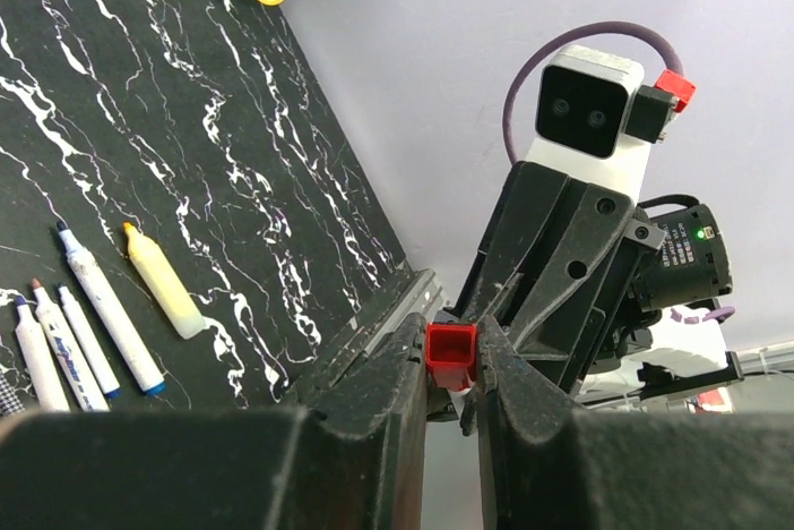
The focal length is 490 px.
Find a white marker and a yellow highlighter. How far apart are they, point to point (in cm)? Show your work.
White marker: pixel (75, 314), depth ≈ 33.0 cm
Yellow highlighter: pixel (147, 257), depth ≈ 38.3 cm
Difference in the image plane ≈ 4.3 cm
Depth difference = 38.3 − 33.0 = 5.3 cm
Straight-line distance = √(difference in the image plane² + depth difference²) = √(4.3² + 5.3²) = 6.8 cm
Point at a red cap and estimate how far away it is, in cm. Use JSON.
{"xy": [450, 338], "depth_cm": 13.3}
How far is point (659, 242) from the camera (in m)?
0.22
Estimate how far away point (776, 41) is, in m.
0.57
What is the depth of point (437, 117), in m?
0.72
